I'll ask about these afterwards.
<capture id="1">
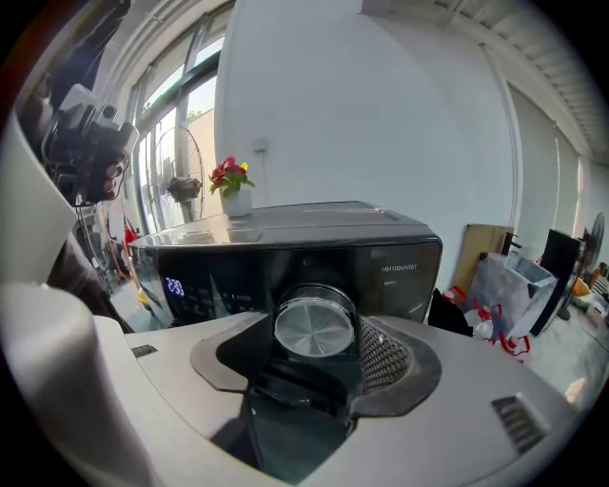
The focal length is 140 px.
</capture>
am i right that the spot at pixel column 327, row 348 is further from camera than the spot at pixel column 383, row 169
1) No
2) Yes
1)
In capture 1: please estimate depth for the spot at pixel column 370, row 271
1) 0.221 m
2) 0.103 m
2)
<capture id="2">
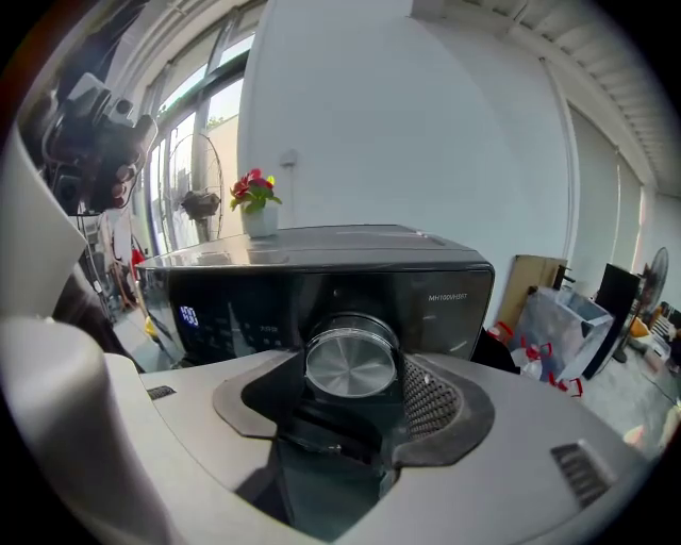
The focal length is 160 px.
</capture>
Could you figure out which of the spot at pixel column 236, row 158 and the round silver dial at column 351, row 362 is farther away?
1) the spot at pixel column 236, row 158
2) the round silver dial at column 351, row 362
1)
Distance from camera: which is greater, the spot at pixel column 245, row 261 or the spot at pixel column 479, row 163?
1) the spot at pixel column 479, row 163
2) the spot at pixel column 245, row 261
1)
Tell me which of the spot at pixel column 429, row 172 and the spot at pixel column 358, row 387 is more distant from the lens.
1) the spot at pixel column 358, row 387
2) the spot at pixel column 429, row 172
2)
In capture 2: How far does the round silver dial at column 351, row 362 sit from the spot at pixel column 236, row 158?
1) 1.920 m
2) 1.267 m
2)
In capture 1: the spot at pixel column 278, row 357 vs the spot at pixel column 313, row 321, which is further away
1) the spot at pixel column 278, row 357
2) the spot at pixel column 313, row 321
1)
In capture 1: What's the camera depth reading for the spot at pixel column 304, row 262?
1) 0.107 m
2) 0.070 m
1)
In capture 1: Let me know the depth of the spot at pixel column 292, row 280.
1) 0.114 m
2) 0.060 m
1)
